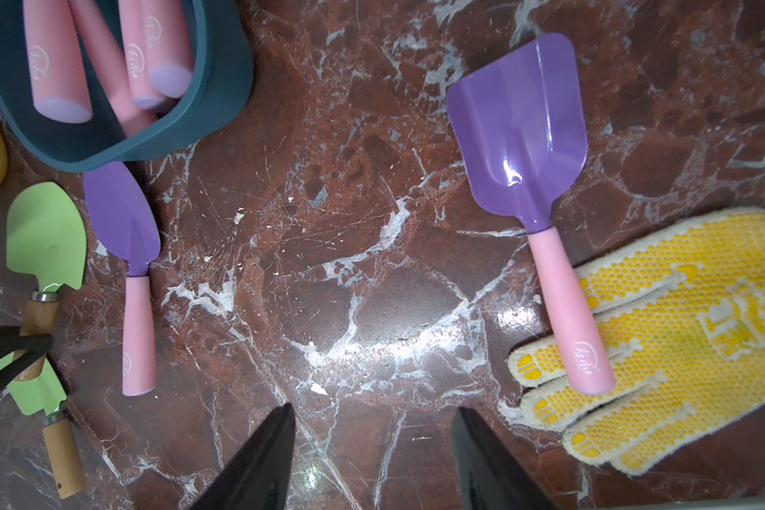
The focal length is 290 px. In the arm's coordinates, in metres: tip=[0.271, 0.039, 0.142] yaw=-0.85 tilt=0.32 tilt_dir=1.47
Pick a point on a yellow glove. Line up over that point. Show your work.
Yellow glove: pixel (690, 295)
Where the gripper would land: (412, 281)
Offset right in the picture ≈ 0.174 m
Offset up in the picture ≈ 0.007 m (measured parallel to the ground, though from here the point appears below the landing spot)
Picture right, in the arm's axes = (cos(yaw), sin(yaw)) = (cos(-0.85), sin(-0.85)) = (0.660, -0.751)
Picture up, in the arm's axes = (-sin(yaw), cos(yaw)) = (0.751, 0.660)
Move = offset right · picture right + offset up · picture up = 0.174 · (0.660, -0.751) + 0.007 · (0.751, 0.660) = (0.120, -0.126) m
Goal = tip + move = (0.271, 0.039) + (0.120, -0.126) = (0.391, -0.087) m
Distance to move = √(0.120² + (-0.126)²) = 0.174 m
Lined up before moving (within 0.02 m)? 0.174 ≥ 0.02, so no
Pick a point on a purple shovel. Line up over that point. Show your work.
Purple shovel: pixel (122, 222)
Where the gripper would land: (412, 281)
Offset right in the picture ≈ -0.267 m
Offset up in the picture ≈ 0.036 m
Picture right, in the arm's axes = (cos(yaw), sin(yaw)) = (cos(-0.85), sin(-0.85)) = (0.660, -0.751)
Picture up, in the arm's axes = (-sin(yaw), cos(yaw)) = (0.751, 0.660)
Move = offset right · picture right + offset up · picture up = -0.267 · (0.660, -0.751) + 0.036 · (0.751, 0.660) = (-0.149, 0.224) m
Goal = tip + move = (0.271, 0.039) + (-0.149, 0.224) = (0.122, 0.263) m
Distance to move = √((-0.149)² + 0.224²) = 0.269 m
Lined up before moving (within 0.02 m)? 0.269 ≥ 0.02, so no
